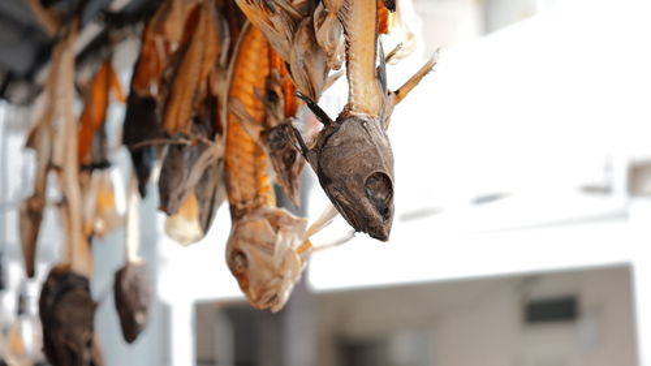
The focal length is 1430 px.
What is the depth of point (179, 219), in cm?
125.0
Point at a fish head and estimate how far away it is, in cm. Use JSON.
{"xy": [358, 172], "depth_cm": 83.9}
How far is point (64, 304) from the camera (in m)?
1.37
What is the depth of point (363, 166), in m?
0.84
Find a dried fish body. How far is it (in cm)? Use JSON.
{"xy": [253, 192], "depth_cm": 109.6}
